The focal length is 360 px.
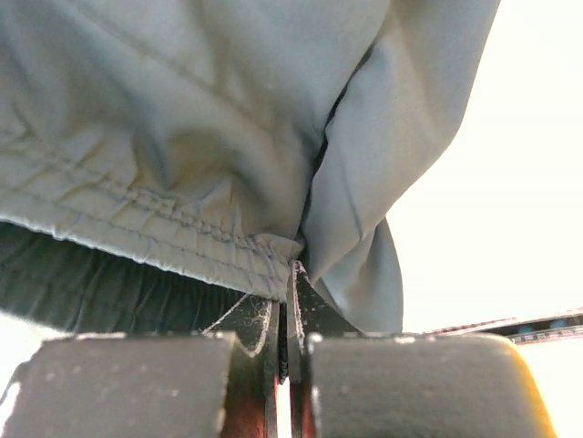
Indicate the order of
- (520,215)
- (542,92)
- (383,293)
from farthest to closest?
(383,293) → (520,215) → (542,92)

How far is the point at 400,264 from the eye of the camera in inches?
7.41

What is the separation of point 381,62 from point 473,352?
124 millimetres

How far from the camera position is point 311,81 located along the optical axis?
14.1cm

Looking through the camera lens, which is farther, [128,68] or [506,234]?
[506,234]

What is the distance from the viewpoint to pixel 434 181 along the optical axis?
161 millimetres

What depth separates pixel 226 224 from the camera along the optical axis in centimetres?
14.8

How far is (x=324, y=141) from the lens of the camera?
159mm

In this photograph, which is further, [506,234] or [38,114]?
[506,234]

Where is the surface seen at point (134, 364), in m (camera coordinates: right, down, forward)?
(-0.014, 0.013, 0.033)

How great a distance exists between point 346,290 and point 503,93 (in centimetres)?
10.7

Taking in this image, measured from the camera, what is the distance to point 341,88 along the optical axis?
0.141 m

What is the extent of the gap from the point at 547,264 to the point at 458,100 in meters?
0.094

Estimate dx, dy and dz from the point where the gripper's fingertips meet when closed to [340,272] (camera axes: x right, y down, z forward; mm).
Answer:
(26, 5, 24)

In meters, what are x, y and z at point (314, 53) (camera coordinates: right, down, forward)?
(0.009, -0.063, 0.135)

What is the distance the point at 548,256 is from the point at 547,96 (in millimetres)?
77

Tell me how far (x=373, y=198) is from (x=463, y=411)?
127 mm

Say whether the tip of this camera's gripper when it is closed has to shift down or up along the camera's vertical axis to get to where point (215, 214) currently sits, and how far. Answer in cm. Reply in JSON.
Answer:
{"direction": "up", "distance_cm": 2.3}

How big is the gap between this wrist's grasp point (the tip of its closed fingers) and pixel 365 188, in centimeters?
4.8

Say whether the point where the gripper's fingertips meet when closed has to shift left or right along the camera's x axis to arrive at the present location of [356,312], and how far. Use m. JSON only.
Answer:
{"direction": "right", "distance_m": 0.036}

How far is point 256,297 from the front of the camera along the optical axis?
0.338 feet

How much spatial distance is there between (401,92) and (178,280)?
131 millimetres

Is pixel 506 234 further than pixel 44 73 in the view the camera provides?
Yes

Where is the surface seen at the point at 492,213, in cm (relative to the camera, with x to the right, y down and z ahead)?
(9.4, -0.3, 16.3)

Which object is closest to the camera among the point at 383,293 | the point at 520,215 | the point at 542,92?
the point at 542,92

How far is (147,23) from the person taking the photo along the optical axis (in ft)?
0.434

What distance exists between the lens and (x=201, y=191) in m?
0.152
